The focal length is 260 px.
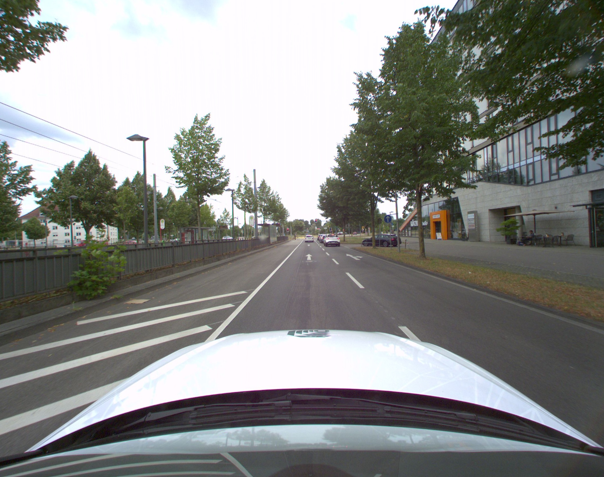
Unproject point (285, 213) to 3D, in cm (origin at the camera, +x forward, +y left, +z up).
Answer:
(4379, 277, 426)

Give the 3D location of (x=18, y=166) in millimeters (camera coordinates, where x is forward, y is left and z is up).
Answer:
(14122, 15563, 3911)

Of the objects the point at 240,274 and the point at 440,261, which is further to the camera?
the point at 440,261

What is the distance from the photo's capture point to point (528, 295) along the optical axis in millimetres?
5518

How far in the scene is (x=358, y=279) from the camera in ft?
28.4

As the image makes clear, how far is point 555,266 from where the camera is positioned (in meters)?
10.6

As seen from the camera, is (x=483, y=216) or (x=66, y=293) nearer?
(x=66, y=293)

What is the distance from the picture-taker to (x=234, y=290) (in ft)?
23.8

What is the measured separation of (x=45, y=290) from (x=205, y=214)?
39194mm

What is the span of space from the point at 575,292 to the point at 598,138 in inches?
141

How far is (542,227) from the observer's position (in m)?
20.6

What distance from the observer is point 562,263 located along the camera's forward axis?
11.2 metres

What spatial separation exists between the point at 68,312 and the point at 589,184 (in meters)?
27.1

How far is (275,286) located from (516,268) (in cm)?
1017

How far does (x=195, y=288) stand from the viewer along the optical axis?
7.73 metres

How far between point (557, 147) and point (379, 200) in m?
15.7

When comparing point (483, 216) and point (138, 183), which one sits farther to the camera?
point (138, 183)

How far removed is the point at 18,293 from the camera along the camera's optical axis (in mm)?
4722

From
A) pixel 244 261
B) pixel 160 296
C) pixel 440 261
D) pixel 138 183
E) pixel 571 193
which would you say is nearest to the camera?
pixel 160 296

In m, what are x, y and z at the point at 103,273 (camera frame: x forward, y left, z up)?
(6.40, 4.91, -0.84)

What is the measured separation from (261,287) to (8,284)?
4.99 meters

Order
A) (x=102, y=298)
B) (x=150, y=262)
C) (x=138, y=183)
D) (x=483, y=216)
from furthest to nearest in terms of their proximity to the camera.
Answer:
(x=138, y=183)
(x=483, y=216)
(x=150, y=262)
(x=102, y=298)

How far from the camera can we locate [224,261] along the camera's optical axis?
14373mm
